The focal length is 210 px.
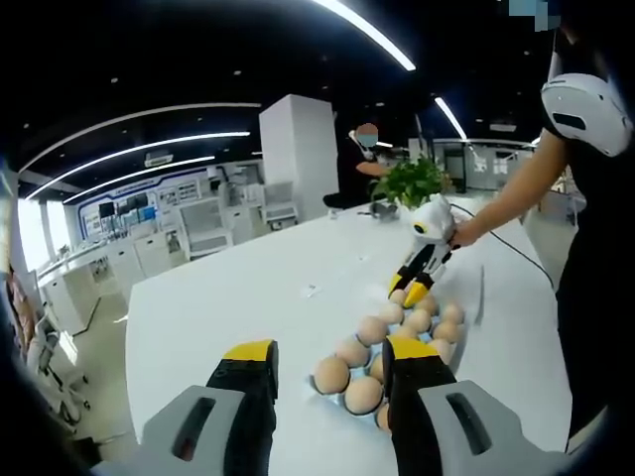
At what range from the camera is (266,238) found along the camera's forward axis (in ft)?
3.167

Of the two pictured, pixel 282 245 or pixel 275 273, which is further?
pixel 282 245

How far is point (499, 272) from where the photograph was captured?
16.48 inches

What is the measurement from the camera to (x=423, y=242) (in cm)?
37.1

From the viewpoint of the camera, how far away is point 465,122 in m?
3.837

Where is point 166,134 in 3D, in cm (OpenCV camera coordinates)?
(-347.0, -234.9, 315.4)

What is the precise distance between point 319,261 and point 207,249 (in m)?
1.496

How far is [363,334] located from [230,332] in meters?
0.257

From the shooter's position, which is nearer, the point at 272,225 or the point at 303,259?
the point at 303,259

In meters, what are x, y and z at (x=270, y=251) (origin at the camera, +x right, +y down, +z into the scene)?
(-0.211, 0.036, 0.792)

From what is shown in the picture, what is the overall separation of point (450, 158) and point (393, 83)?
3278 mm

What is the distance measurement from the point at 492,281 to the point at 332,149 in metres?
3.632

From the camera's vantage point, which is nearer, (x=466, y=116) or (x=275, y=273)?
(x=275, y=273)

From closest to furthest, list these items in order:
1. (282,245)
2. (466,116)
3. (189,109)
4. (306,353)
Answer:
(306,353) < (282,245) < (189,109) < (466,116)

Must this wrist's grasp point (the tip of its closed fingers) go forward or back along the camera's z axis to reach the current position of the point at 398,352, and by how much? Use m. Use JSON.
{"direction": "back", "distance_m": 0.041}

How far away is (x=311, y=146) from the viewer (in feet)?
10.739

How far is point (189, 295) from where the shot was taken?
1.638ft

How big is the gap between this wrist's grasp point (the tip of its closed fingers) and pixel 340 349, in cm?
14.3

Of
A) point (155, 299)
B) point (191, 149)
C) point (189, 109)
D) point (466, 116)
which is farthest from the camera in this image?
point (191, 149)

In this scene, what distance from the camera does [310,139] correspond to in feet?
10.606

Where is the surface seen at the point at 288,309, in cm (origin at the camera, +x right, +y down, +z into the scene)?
(-7.7, 14.2, 42.1)

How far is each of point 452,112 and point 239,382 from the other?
547.5cm

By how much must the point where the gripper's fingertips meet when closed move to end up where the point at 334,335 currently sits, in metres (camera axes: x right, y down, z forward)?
(0.019, 0.110, 0.210)

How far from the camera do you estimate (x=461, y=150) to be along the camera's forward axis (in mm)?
4720

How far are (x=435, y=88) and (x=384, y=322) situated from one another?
444.8cm

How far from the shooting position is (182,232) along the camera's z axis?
5.461 ft

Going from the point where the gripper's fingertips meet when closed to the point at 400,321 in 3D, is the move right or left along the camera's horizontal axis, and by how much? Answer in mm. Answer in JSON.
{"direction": "right", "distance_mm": 118}
